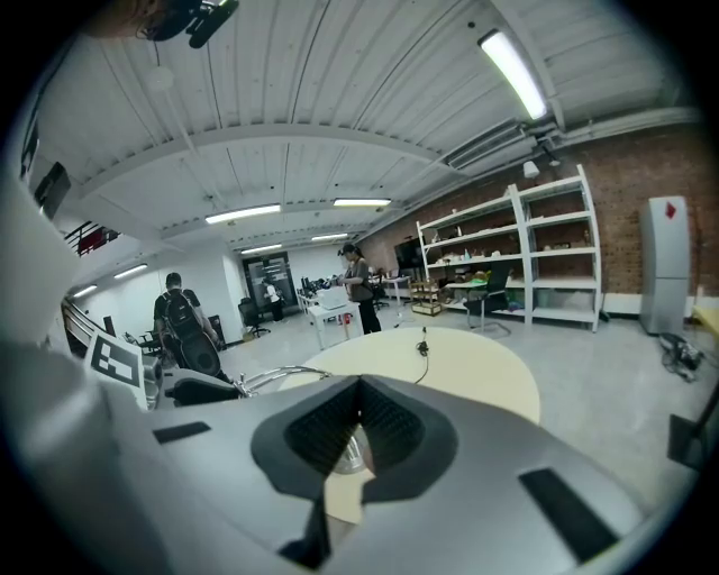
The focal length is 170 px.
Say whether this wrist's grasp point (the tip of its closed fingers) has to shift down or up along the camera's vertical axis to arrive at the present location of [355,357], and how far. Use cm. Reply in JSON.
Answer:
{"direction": "down", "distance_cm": 30.6}

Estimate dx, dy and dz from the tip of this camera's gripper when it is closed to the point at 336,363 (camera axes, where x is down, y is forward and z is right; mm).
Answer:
(330, 714, -128)

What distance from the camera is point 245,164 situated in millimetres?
1616

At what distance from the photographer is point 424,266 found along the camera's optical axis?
3.819 metres

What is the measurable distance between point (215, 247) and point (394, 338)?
15.067ft

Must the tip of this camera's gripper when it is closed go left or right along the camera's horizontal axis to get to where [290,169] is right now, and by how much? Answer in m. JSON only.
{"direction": "left", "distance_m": 1.028}

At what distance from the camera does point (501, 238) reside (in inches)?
92.03

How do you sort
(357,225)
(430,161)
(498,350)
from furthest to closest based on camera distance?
(357,225)
(430,161)
(498,350)

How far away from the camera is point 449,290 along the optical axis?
332.2 cm

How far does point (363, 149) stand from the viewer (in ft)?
6.380

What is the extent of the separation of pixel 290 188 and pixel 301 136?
134.4 cm

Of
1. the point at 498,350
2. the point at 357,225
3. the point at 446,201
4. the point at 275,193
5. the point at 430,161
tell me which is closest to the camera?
the point at 498,350

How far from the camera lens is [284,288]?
17.020 feet

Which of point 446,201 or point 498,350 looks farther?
point 446,201

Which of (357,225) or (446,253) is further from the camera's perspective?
(357,225)

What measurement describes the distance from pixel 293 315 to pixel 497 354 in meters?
5.781

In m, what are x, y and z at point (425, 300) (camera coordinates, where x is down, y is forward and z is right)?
(0.282, 3.934, 1.508)

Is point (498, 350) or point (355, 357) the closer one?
point (498, 350)

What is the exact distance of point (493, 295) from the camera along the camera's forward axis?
6.210 feet

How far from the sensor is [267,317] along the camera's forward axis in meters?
5.392

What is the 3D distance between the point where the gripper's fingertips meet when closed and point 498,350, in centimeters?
78.7

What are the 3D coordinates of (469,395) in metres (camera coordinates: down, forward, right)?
(0.334, 0.424, 0.331)

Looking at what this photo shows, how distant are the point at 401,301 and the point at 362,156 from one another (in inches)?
146.11

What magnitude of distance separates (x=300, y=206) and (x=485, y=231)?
335.8cm

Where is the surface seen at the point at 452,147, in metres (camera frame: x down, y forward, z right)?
(-2.214, 2.008, 1.400)

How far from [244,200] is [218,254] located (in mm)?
1824

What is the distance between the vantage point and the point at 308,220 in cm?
413.8
